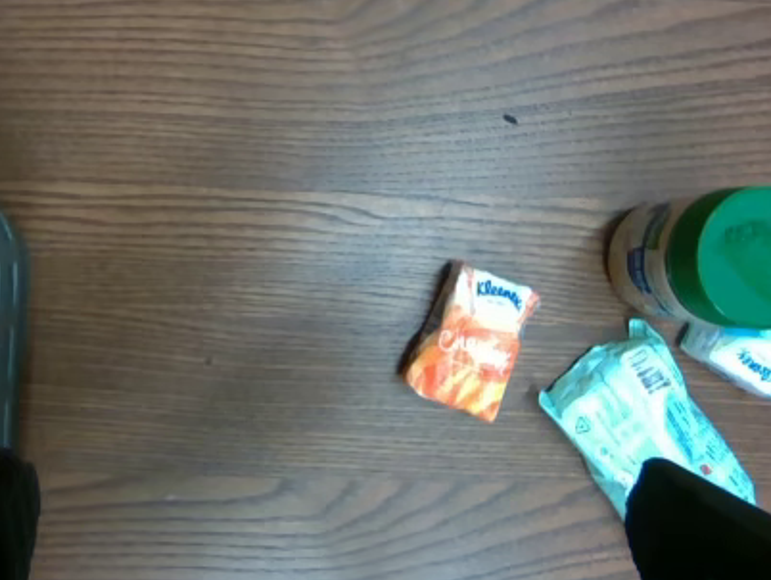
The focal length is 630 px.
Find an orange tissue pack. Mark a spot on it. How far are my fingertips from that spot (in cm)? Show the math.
Where the fingertips would meet: at (322, 485), depth ≈ 9.5 cm
Orange tissue pack: at (468, 342), depth ≈ 32.6 cm
Ahead = object depth - fingertip depth = 32.6 - 9.5 = 23.1 cm
Right of the fingertips ≈ 7.4 cm
Down from the fingertips ≈ 0.7 cm
Straight-line distance = sqrt(ahead^2 + right^2 + down^2) = sqrt(23.1^2 + 7.4^2 + 0.7^2) = 24.3 cm
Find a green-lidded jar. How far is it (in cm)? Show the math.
Position in the image: (724, 254)
Edge pixels: (723, 191), (723, 325)
Size in pixels = 325 - 191 = 134 px
Real size ≈ 6.1 cm
Distance = focal length * real size / size in pixels = 630 * 6.1 / 134 = 28.7 cm
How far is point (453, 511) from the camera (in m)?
0.359
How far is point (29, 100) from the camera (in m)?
0.348
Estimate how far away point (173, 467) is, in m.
0.353
